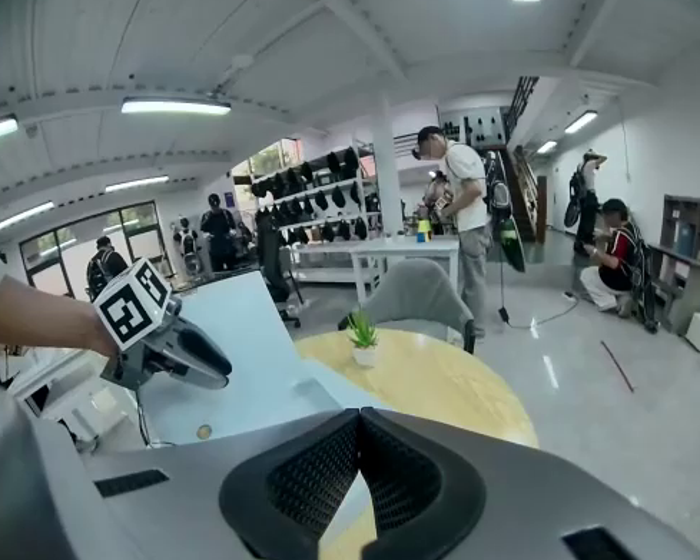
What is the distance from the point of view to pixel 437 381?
35.2 centimetres

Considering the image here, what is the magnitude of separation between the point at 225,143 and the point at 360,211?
3.155 meters

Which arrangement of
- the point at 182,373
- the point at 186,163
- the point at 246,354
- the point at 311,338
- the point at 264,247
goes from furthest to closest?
the point at 186,163, the point at 264,247, the point at 311,338, the point at 246,354, the point at 182,373

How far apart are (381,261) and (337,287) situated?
82.9 cm

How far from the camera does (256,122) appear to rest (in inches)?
120.81

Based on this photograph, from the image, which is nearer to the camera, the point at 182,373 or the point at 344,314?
the point at 182,373

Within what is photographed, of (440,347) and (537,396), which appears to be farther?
(537,396)

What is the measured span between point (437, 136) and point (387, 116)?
1684 mm

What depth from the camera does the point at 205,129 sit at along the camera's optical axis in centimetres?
280.0

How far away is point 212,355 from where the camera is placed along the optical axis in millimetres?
308

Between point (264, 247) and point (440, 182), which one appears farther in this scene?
point (440, 182)

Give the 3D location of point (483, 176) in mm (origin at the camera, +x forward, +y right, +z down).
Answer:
(1210, 845, -687)

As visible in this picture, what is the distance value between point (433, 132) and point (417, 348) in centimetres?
152.3

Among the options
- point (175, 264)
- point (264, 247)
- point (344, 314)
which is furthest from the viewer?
point (175, 264)

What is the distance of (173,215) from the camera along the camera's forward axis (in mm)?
4609

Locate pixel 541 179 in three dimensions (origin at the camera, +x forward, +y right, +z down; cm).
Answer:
(299.3, 344.0, -193.4)

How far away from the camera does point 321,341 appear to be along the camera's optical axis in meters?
0.561

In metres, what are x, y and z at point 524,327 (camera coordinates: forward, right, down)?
(1.563, 1.552, 0.393)

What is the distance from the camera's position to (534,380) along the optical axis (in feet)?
3.409

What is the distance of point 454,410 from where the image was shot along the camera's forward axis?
0.284 m

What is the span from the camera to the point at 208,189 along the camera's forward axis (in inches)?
202.93

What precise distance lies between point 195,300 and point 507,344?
1.935m

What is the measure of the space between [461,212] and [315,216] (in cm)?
210.4
